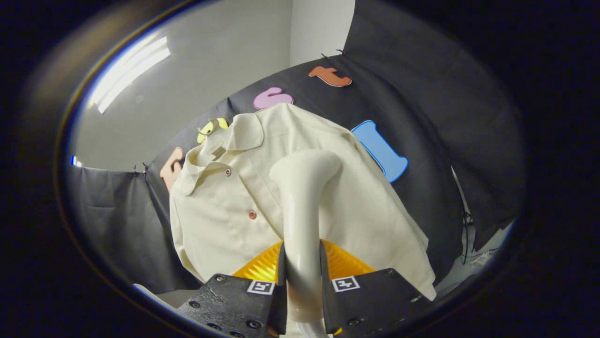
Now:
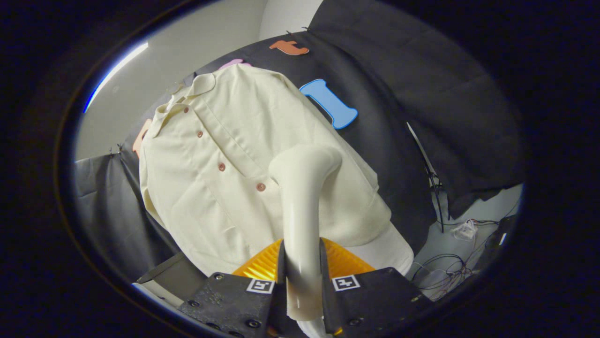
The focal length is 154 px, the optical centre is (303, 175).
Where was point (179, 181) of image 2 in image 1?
[229, 264]
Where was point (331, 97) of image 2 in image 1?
[381, 143]
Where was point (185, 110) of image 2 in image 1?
[226, 171]
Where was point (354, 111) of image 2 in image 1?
[404, 160]
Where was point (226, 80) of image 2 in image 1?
[278, 133]
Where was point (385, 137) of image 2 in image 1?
[433, 187]
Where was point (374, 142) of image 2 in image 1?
[423, 192]
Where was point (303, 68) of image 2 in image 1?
[348, 104]
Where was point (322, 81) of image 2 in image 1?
[372, 124]
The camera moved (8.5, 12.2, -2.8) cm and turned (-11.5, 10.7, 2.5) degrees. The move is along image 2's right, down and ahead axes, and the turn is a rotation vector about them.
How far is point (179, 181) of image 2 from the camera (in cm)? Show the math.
Match in image 1: (229, 264)
Lens distortion: too large to triangulate
Depth ≈ 22.3 cm
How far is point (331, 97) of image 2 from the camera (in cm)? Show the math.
Match in image 1: (381, 143)
Lens distortion: too large to triangulate
Depth ≈ 61.7 cm
